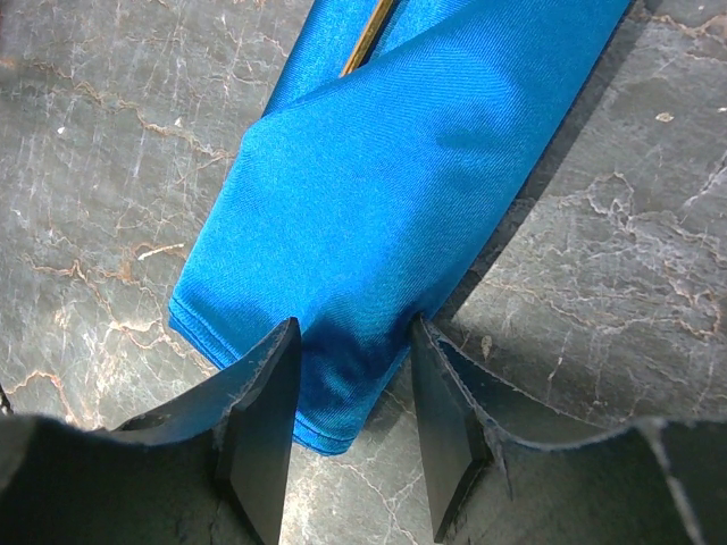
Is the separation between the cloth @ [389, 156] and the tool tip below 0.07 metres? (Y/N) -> Y
